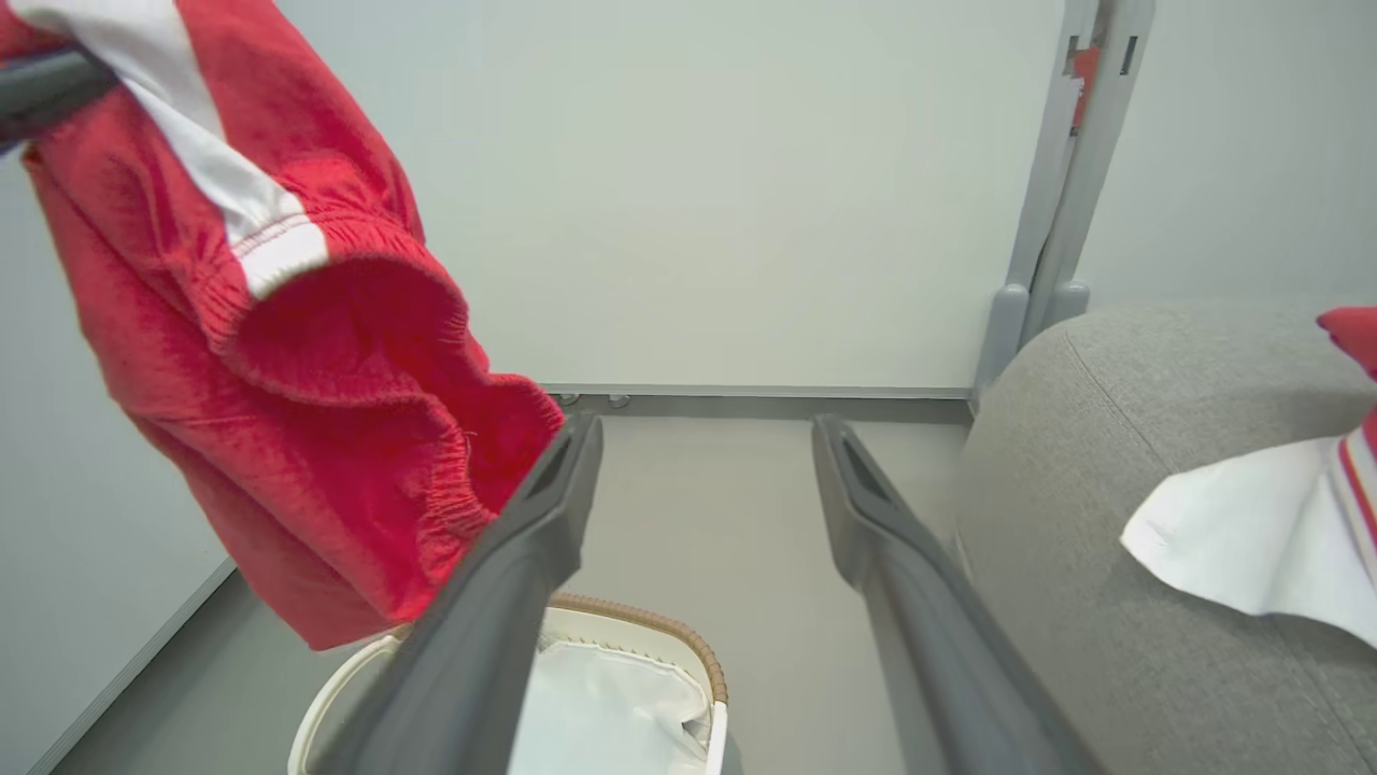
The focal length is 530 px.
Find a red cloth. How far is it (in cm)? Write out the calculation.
Position in the image: (274, 313)
Edge pixels: (104, 376), (406, 179)
Size in the image = √((406 - 104)² + (376 - 179)²) = 361 px
Real size ≈ 10.4 cm
Distance = focal length · real size / size in the image = 530 · 10.4 / 361 = 15.3 cm
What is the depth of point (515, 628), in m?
0.069
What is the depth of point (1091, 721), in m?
0.267
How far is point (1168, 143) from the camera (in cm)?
53.8
